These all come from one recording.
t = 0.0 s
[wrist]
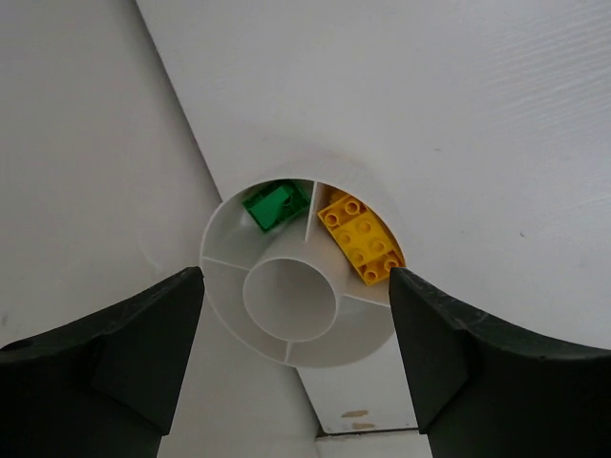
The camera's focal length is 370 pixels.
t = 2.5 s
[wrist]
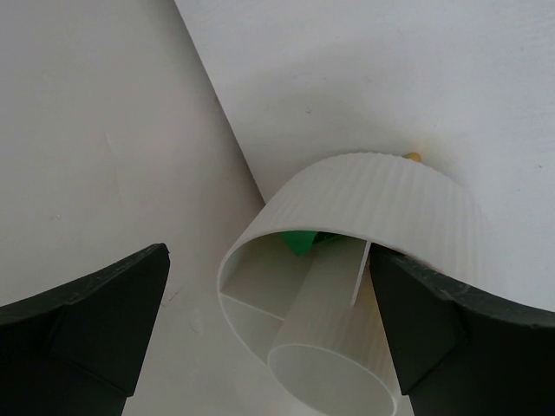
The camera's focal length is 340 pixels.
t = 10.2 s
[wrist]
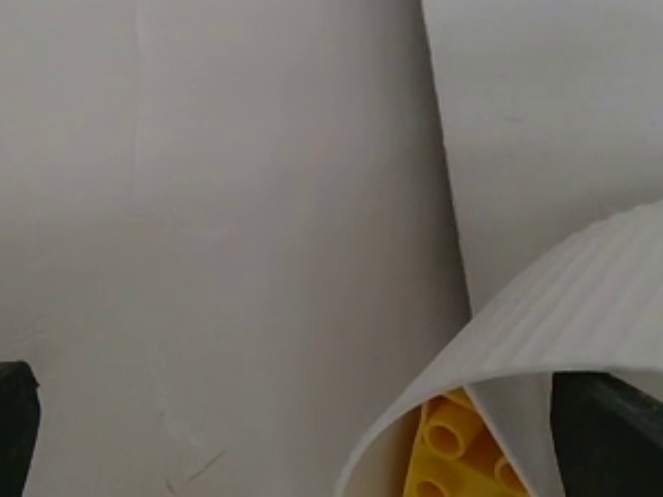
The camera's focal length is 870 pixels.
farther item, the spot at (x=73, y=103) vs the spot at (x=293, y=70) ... The spot at (x=293, y=70).
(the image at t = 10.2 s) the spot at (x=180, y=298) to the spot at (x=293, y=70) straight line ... 6.0 cm.
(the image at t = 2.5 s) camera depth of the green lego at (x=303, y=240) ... 18.4 cm.
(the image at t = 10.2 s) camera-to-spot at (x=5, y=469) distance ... 13.3 cm.
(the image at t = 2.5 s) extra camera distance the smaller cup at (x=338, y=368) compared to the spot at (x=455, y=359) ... 9.9 cm.
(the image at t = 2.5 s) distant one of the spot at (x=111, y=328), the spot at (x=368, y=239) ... The spot at (x=368, y=239).
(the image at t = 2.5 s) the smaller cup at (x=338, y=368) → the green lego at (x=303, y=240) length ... 6.9 cm.
